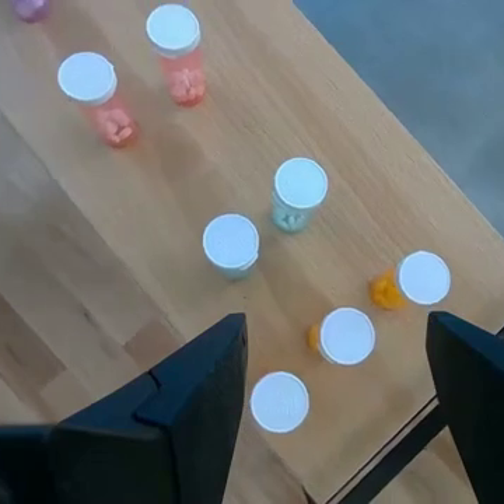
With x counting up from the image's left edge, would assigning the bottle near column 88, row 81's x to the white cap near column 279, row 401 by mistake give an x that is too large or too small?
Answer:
too small
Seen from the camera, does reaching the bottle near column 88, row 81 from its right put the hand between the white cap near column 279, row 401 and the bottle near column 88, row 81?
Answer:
yes
